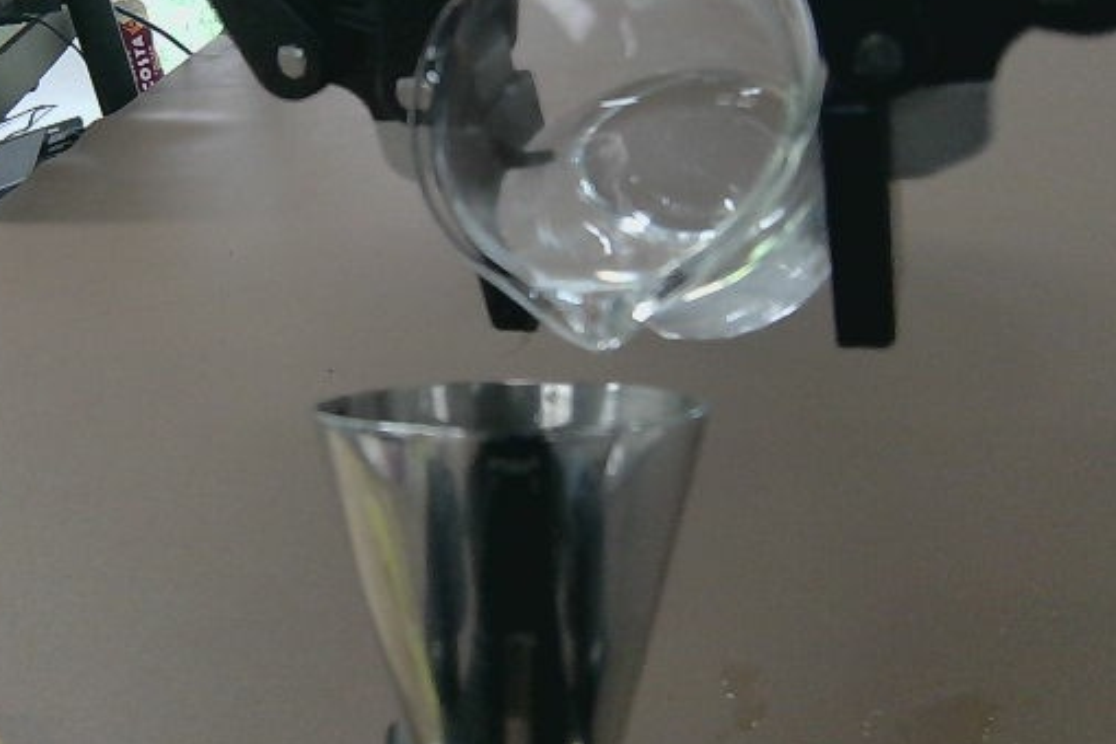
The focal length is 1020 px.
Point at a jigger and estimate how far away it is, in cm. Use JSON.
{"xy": [513, 510], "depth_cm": 12.4}
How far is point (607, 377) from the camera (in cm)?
47.3
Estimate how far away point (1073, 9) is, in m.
0.106
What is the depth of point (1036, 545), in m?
0.348
